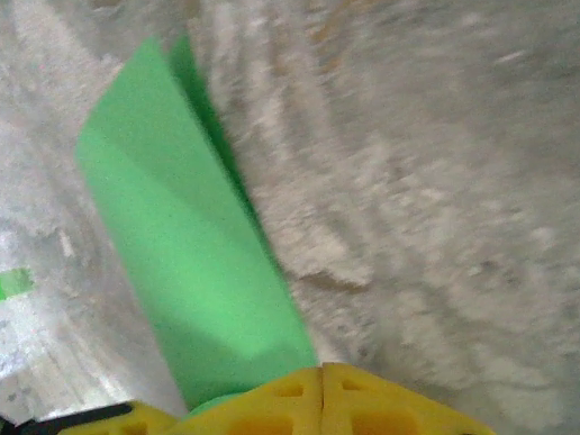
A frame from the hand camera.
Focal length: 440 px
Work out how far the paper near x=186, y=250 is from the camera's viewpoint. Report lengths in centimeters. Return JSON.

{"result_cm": 14.3}

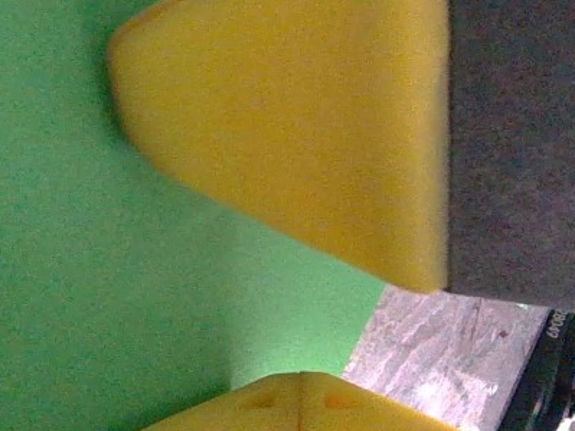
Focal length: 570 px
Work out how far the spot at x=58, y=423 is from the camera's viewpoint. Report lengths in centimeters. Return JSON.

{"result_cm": 7.1}

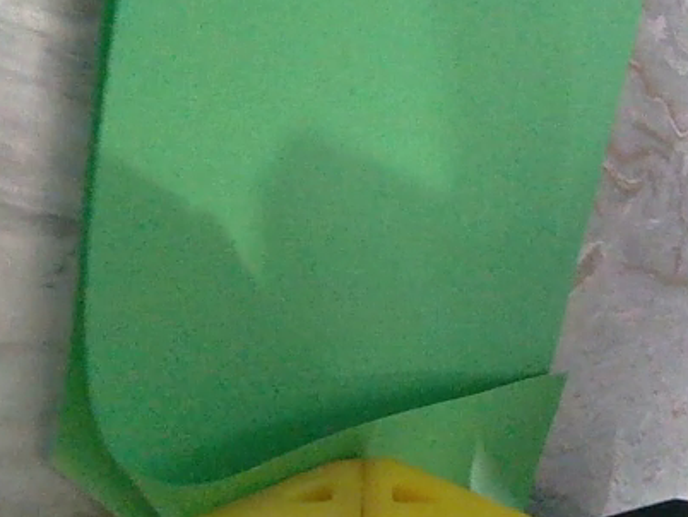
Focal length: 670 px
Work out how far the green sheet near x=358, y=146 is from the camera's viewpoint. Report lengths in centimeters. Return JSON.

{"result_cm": 8.9}

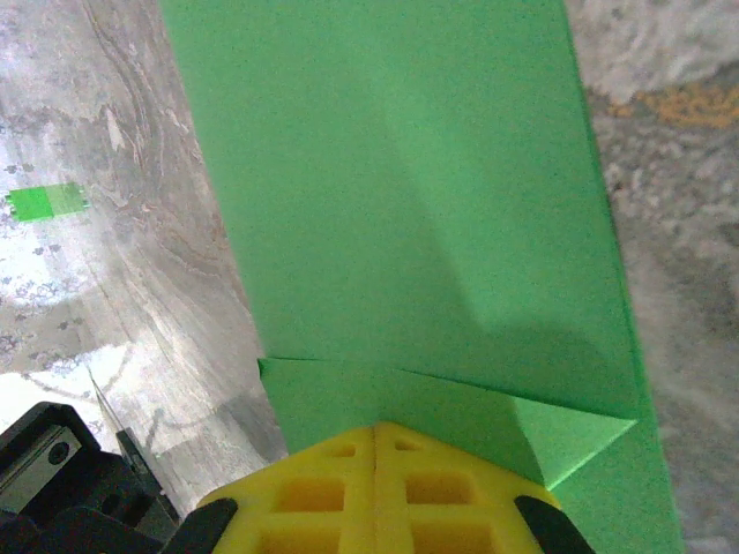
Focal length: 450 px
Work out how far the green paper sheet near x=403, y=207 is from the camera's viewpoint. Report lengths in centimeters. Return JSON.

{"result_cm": 7.1}

